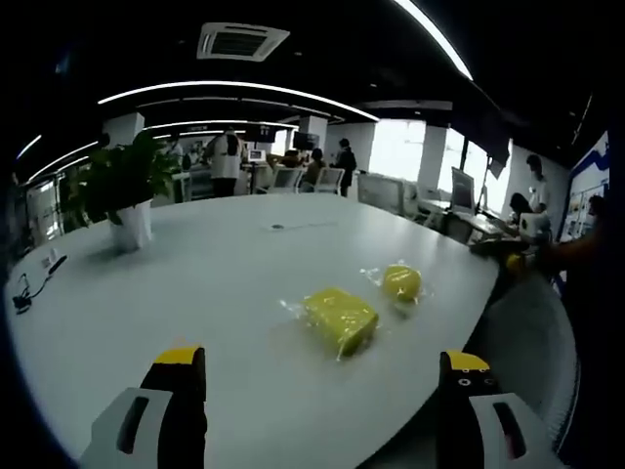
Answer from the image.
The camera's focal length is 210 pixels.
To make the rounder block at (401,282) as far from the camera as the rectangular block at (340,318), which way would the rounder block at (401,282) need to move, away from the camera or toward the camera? toward the camera
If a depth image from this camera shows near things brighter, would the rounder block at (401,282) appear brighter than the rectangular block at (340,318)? no
